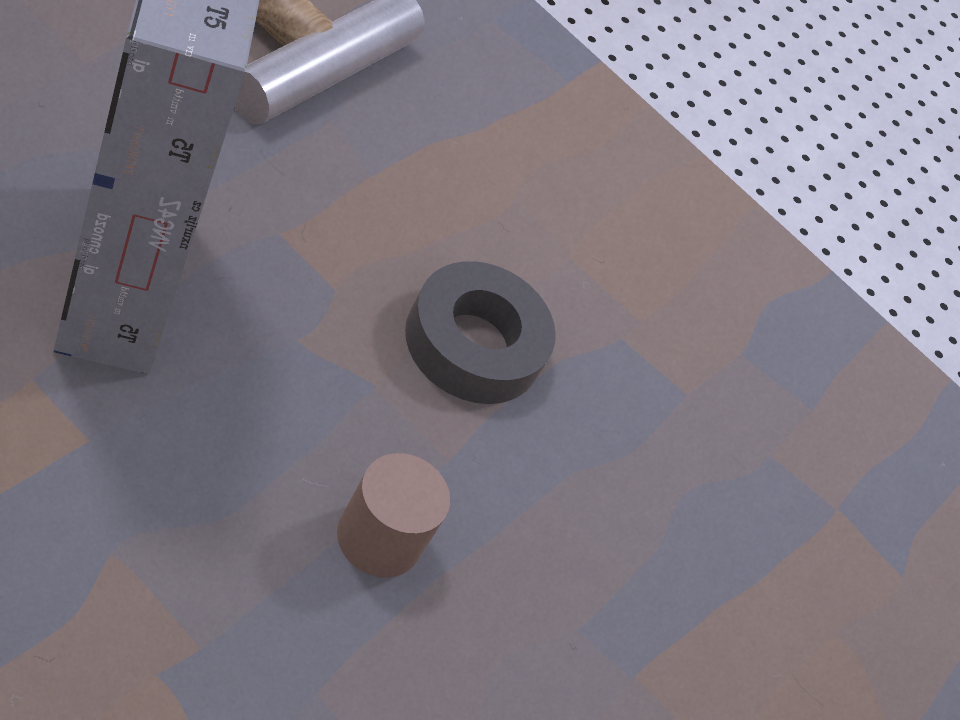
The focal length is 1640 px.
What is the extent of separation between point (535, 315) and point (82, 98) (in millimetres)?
227

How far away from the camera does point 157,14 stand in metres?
0.533

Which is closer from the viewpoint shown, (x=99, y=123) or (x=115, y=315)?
(x=115, y=315)

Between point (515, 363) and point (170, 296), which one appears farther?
point (515, 363)

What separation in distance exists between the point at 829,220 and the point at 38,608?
1441mm

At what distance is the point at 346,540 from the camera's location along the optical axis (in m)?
0.646

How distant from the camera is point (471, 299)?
734 mm

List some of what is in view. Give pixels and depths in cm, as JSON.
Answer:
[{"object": "cylinder", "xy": [393, 515], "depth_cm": 62.5}]

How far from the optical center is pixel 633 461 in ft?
2.386

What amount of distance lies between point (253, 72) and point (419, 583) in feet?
0.827

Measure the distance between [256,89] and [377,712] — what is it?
296mm

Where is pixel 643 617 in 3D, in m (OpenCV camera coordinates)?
(0.068, 0.107, 0.681)

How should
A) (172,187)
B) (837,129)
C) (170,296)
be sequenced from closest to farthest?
1. (172,187)
2. (170,296)
3. (837,129)

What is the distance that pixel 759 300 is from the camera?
813 mm

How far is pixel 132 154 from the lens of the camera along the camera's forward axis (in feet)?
1.856

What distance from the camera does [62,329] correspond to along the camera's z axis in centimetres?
64.6

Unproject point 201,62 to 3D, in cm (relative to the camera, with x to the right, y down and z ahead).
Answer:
(-9.0, -9.6, 53.0)

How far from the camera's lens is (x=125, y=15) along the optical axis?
779 millimetres
